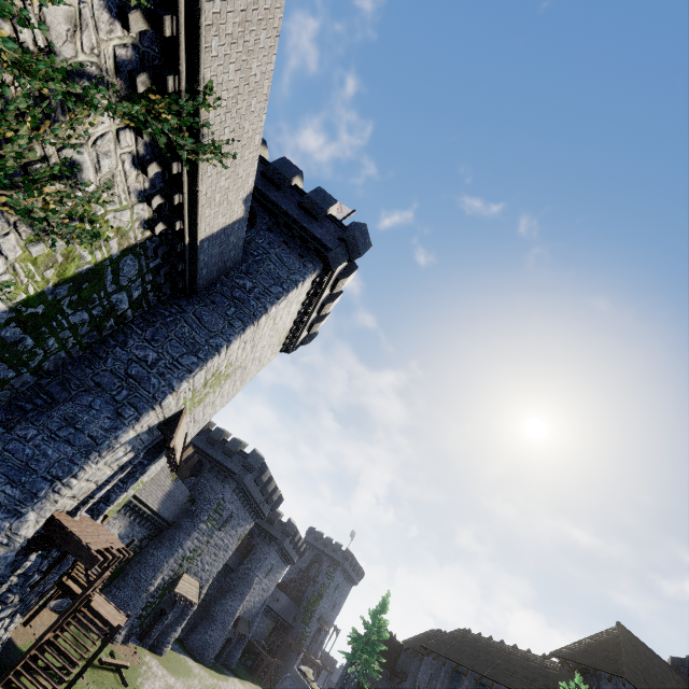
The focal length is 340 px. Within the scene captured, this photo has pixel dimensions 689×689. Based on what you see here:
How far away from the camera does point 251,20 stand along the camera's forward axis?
752 cm

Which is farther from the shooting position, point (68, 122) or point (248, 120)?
point (248, 120)

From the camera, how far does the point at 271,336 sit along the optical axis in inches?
746

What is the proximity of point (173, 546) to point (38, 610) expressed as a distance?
11752mm

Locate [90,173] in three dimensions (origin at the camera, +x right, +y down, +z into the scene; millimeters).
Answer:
(-5511, -3709, 7488)

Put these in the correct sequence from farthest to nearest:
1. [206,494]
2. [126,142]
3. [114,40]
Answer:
[206,494] → [126,142] → [114,40]

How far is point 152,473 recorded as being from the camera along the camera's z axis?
59.5ft

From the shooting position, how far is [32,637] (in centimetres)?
1809

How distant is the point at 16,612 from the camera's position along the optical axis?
44.1 ft

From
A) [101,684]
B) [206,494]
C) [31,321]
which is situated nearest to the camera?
[31,321]

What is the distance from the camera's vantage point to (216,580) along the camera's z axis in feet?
143

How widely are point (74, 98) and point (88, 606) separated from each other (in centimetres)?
2231

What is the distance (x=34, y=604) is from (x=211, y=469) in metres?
19.6

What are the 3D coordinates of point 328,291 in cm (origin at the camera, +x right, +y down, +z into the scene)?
(-95, -323, 2089)

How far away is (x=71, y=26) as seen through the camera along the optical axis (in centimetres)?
554

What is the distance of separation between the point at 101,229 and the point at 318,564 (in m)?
85.4

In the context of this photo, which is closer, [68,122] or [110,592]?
[68,122]

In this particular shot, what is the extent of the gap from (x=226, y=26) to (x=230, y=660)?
62.9 m

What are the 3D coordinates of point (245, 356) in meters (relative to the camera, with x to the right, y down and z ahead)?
(-4.95, 0.62, 17.30)

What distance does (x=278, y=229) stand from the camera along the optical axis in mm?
17266

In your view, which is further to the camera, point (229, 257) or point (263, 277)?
point (263, 277)

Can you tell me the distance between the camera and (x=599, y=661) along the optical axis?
3017cm

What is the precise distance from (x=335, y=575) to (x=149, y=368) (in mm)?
71428
